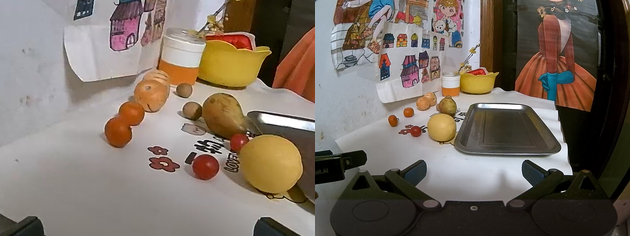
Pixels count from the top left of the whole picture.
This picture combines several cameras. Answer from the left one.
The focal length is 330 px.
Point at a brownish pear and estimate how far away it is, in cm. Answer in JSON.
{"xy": [223, 114], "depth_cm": 40.9}
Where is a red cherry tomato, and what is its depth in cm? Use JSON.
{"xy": [205, 166], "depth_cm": 30.4}
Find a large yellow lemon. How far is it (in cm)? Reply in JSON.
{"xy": [272, 163], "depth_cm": 28.6}
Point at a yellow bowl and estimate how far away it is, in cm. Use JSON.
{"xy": [232, 65], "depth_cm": 66.1}
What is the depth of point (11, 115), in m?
0.301
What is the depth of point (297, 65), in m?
0.992
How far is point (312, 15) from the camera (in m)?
0.917
